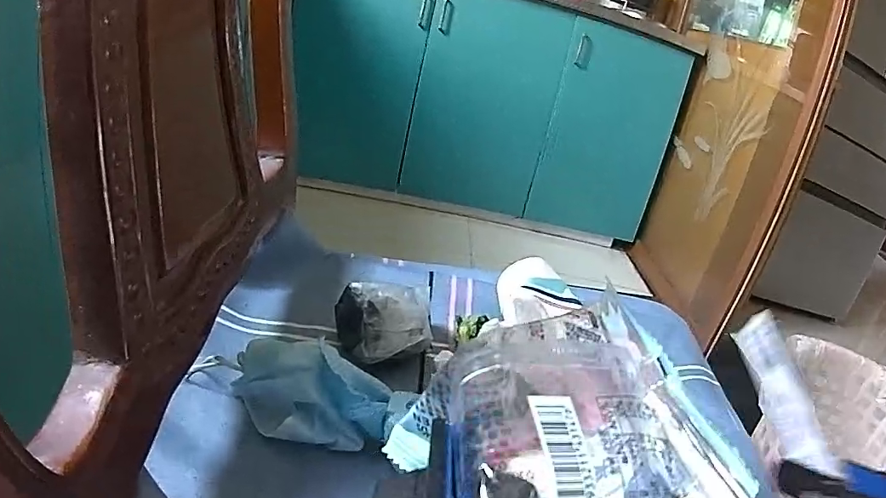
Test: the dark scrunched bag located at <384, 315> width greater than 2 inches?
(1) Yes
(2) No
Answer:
1
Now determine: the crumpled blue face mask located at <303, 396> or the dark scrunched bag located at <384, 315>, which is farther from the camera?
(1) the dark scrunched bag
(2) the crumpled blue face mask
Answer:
1
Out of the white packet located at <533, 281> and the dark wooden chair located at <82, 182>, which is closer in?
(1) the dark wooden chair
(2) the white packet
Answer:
1
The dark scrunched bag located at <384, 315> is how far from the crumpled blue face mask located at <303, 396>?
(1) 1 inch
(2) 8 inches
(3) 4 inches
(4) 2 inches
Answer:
3
